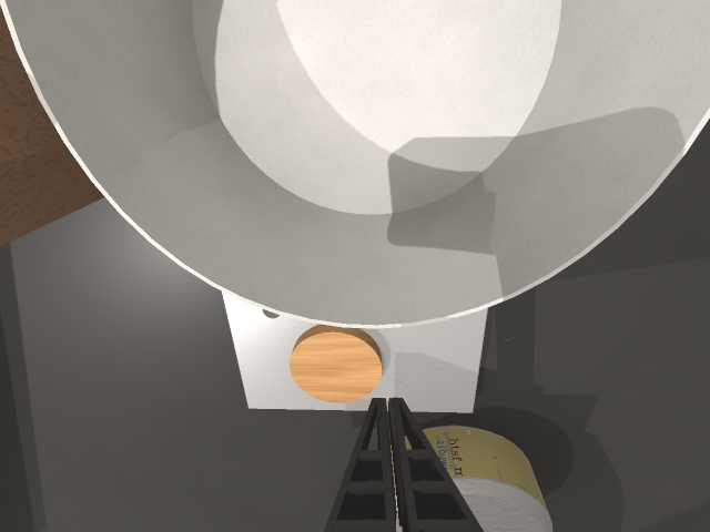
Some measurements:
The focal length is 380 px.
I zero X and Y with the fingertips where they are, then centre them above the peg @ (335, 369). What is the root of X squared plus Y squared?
around 2.6 centimeters
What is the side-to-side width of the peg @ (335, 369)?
around 3.9 centimeters
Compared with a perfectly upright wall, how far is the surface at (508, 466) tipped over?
around 0 deg
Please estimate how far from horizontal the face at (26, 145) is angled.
around 90 deg
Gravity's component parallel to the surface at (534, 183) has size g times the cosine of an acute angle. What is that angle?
around 8 deg
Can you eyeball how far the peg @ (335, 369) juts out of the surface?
around 0.6 centimeters
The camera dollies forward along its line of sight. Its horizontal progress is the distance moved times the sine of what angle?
around 28 deg
